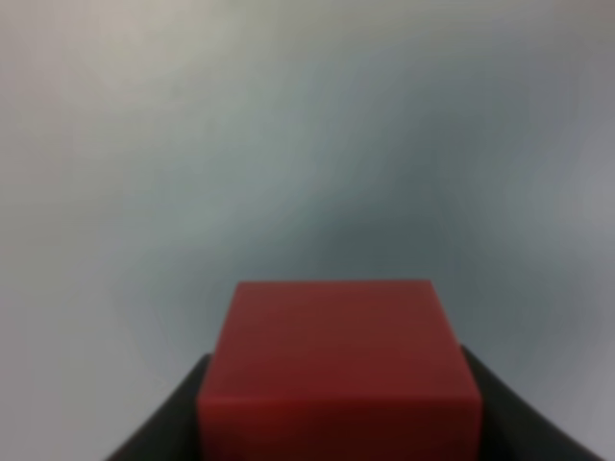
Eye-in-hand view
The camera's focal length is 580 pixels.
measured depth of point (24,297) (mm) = 202
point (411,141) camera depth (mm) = 197
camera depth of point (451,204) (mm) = 206
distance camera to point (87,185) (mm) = 190
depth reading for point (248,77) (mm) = 185
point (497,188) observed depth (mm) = 206
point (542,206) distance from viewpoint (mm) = 210
